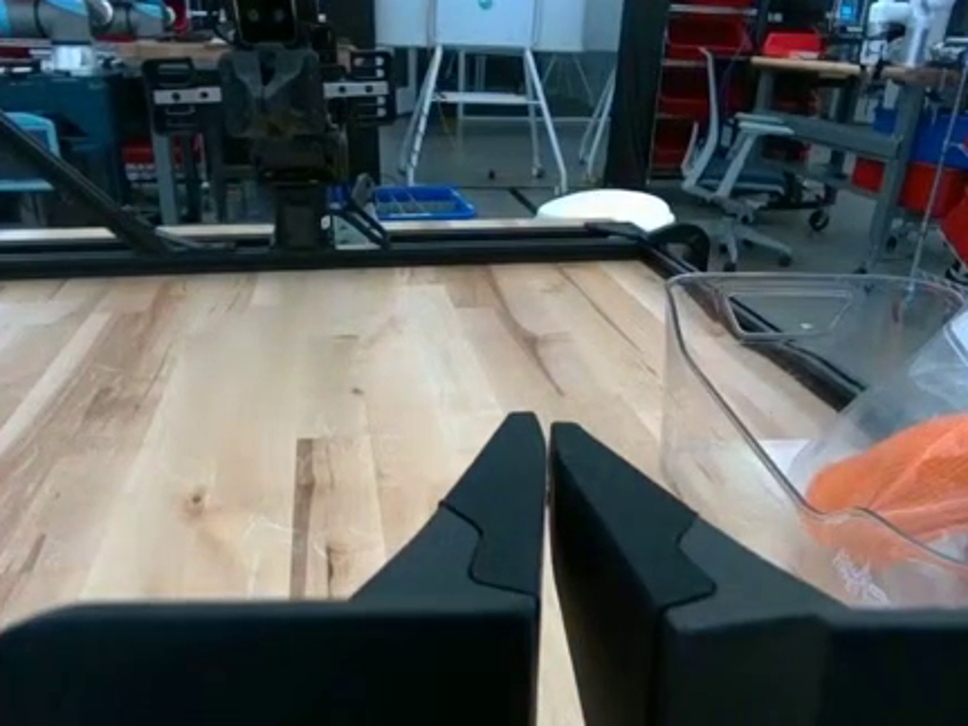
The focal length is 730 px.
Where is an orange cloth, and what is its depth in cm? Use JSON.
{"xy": [964, 470], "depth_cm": 27.3}
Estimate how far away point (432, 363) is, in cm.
54.0
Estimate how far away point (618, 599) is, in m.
0.069
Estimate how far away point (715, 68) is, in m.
3.868
